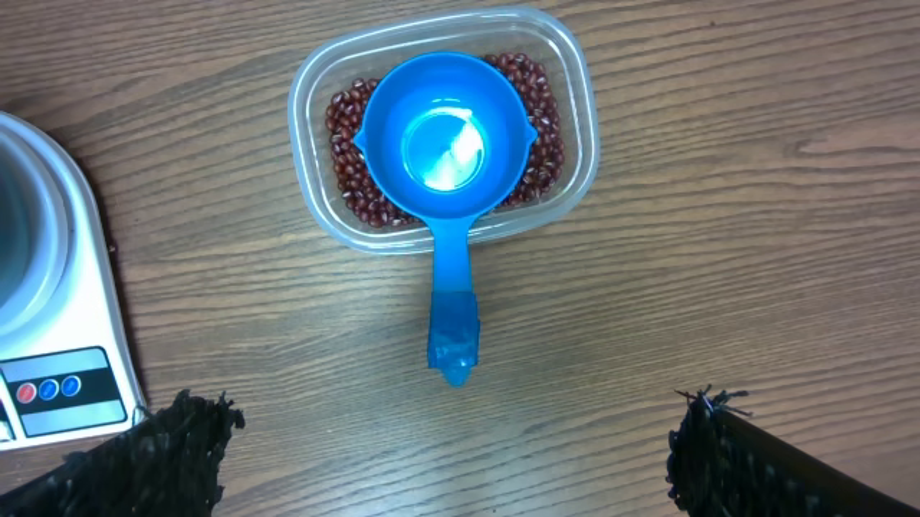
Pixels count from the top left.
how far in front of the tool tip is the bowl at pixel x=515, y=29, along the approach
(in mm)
It's 198 mm.
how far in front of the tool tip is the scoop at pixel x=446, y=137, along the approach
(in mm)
It's 208 mm.
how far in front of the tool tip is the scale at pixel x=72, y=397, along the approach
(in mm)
It's 162 mm.
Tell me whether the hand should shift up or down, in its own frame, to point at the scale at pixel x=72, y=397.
It's down in the gripper's frame.
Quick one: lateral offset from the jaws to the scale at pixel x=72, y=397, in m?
Roughly 0.251 m left.
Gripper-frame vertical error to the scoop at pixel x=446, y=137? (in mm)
Move the gripper 21 mm up.
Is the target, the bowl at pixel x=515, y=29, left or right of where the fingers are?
From what I can see, right.
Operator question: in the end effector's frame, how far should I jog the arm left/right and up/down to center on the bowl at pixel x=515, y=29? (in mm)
Go 30 mm right and 78 mm up.
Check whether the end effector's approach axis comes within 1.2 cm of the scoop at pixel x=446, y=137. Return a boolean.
false
